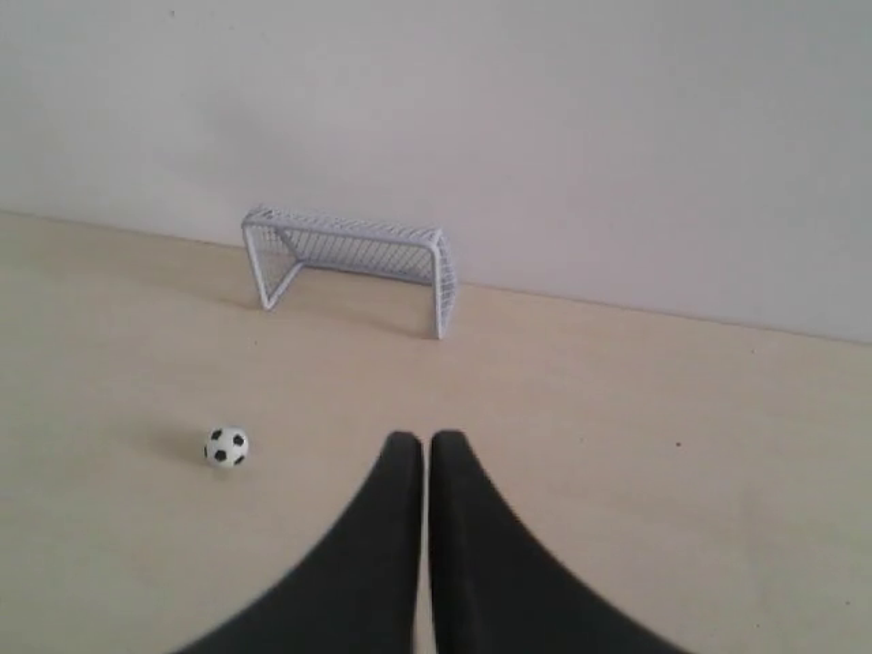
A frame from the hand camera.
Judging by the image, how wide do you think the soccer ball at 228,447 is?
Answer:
3.5 centimeters
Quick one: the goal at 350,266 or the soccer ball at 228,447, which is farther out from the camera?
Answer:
The goal
